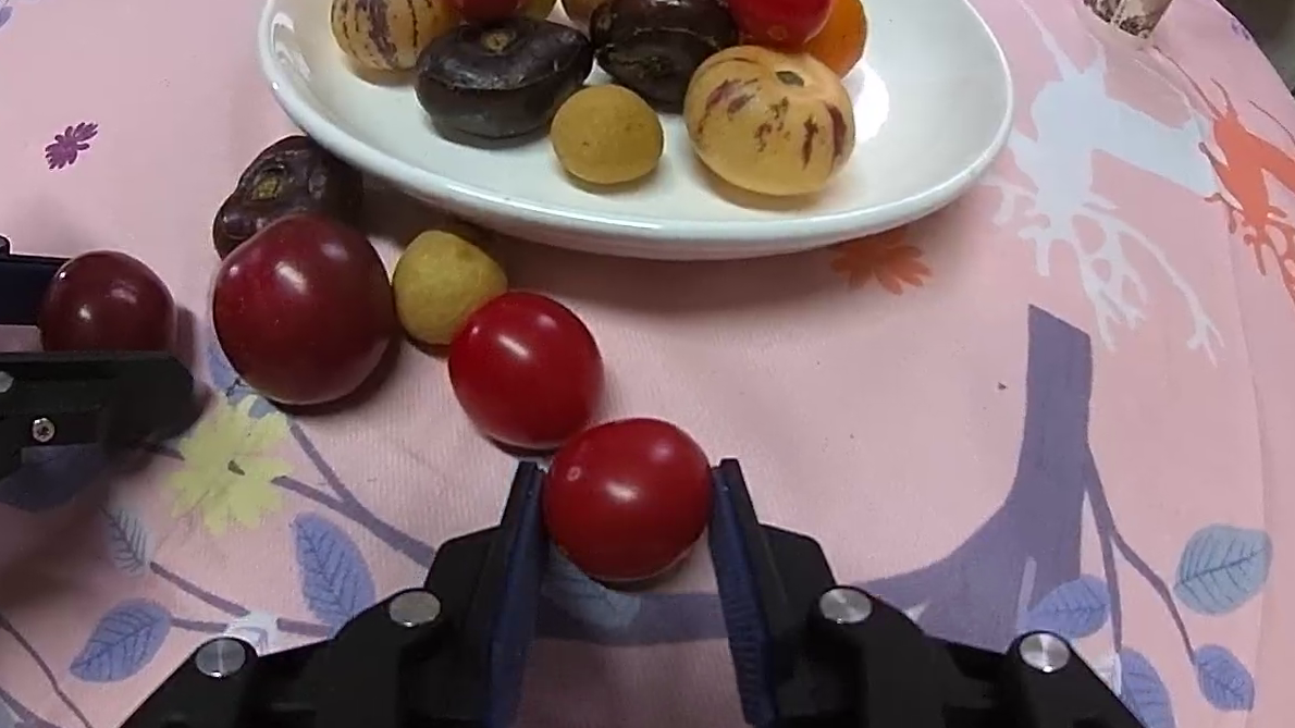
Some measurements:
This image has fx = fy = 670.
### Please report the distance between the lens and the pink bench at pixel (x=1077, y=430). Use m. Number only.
0.15

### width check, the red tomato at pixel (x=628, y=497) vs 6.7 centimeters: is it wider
Nope

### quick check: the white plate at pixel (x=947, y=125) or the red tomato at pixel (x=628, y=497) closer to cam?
red tomato

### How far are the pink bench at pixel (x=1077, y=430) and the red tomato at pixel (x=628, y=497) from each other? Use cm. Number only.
13

